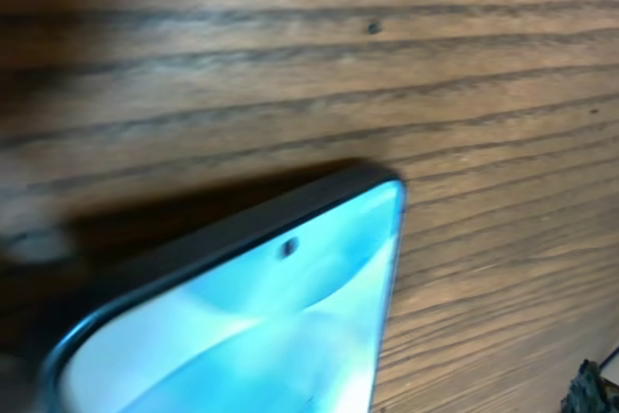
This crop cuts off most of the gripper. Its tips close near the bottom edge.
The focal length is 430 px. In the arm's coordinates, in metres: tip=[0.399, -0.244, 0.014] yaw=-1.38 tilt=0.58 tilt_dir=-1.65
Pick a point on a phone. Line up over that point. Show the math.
Phone: at (209, 367)
Going straight down, the gripper lands at: (336, 355)
Gap right in the image ≈ -0.028 m
Gap up in the image ≈ 0.019 m (as if seen from straight overhead; perspective puts the point's pixel below the landing spot)
Image right, in the arm's axes = (cos(yaw), sin(yaw)) = (cos(-1.38), sin(-1.38)) = (0.190, -0.982)
Image up, in the arm's axes = (-sin(yaw), cos(yaw)) = (0.982, 0.190)
Move = gap right · image right + gap up · image up = -0.028 · (0.190, -0.982) + 0.019 · (0.982, 0.190) = (0.013, 0.031) m
New position = tip + move = (0.399, -0.244) + (0.013, 0.031) = (0.412, -0.213) m
Distance to move = √(0.013² + 0.031²) = 0.034 m
Lined up to begin with (within 0.02 m)? 0.034 ≥ 0.02, so no
